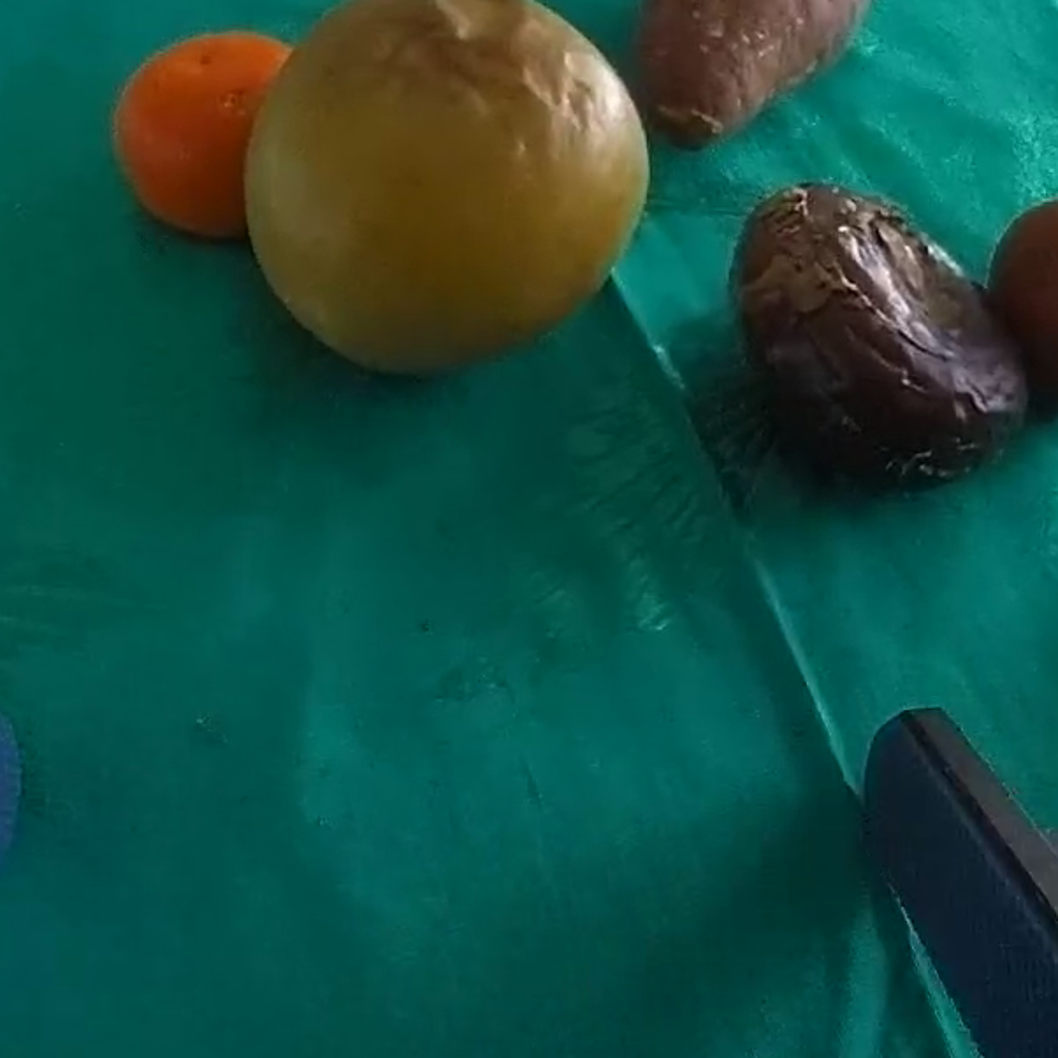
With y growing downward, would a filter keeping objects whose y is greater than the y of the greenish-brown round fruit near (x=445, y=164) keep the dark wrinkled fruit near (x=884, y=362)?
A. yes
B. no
A. yes

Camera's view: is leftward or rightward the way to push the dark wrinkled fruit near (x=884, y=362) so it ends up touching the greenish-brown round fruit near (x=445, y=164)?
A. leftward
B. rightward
A. leftward

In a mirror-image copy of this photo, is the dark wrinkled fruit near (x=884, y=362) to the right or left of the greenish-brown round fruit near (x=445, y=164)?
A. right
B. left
B. left

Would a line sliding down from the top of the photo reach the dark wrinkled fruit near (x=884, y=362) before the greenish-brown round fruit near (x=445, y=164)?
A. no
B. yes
A. no

